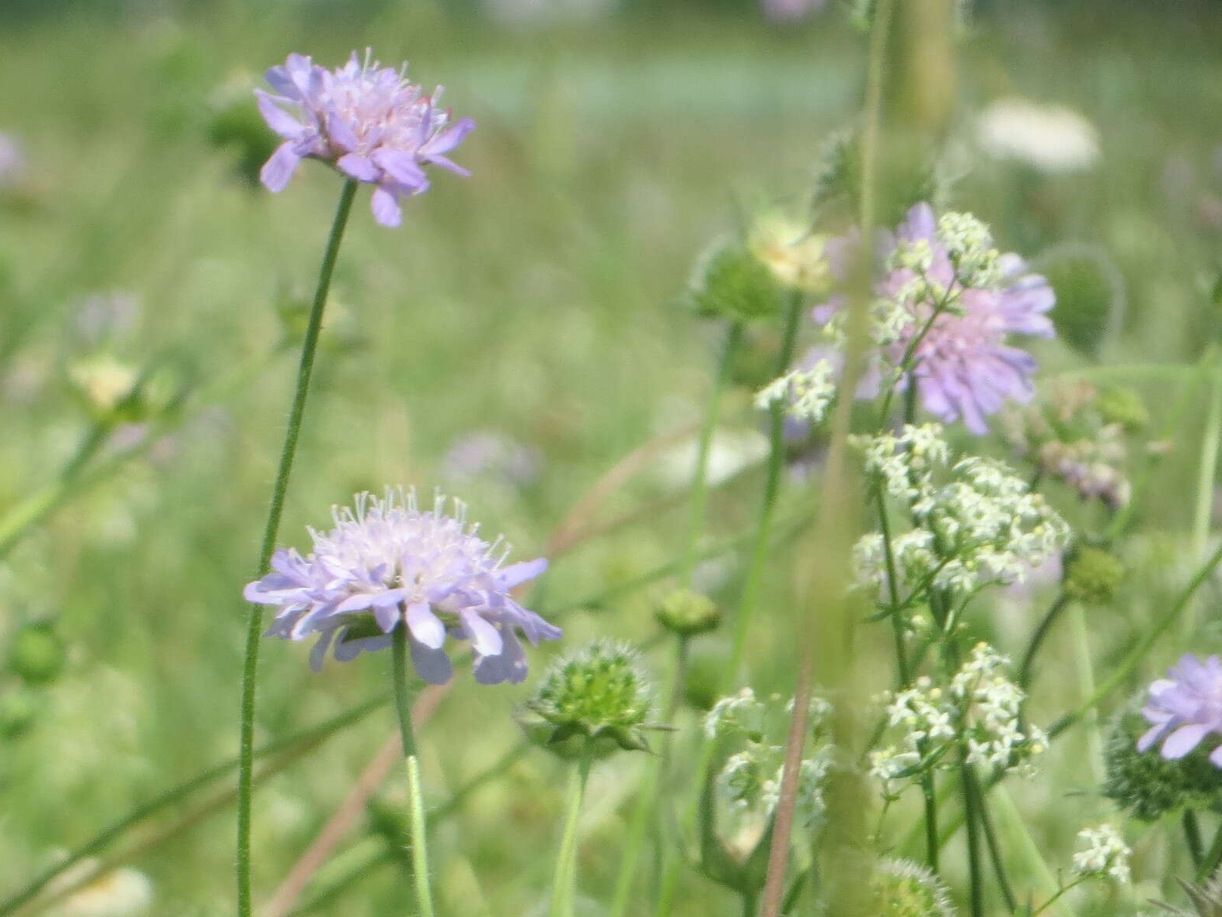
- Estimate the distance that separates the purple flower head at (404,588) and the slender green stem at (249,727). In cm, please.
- Approximately 2.8 cm
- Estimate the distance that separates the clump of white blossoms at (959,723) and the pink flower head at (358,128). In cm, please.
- Approximately 10.3 cm
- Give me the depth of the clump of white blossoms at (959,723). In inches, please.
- Approximately 15.1 in
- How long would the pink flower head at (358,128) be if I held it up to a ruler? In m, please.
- Approximately 0.026 m
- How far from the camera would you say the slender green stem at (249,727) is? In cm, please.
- Approximately 34.8 cm
